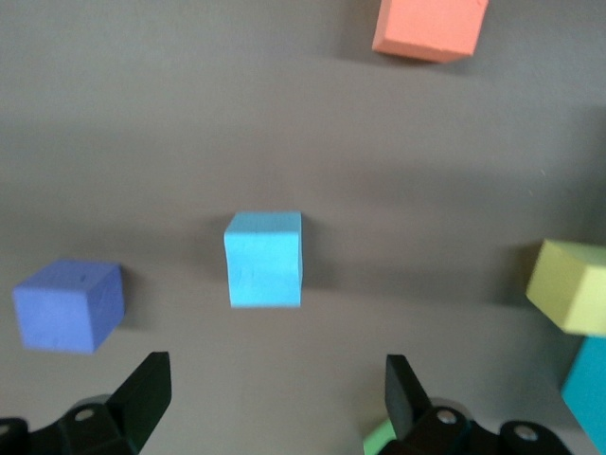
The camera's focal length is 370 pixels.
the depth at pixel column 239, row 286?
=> ~295 mm.
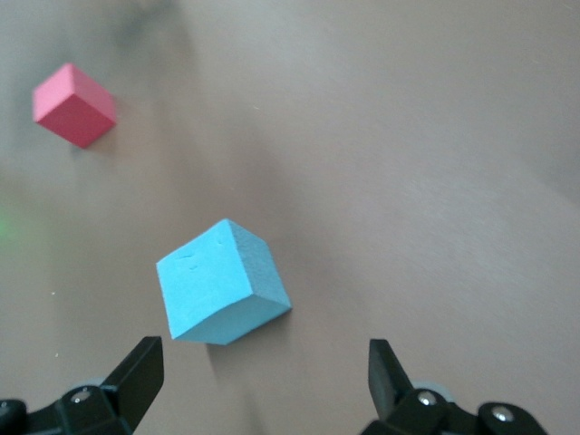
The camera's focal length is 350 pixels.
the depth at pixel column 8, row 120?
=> ~556 mm.
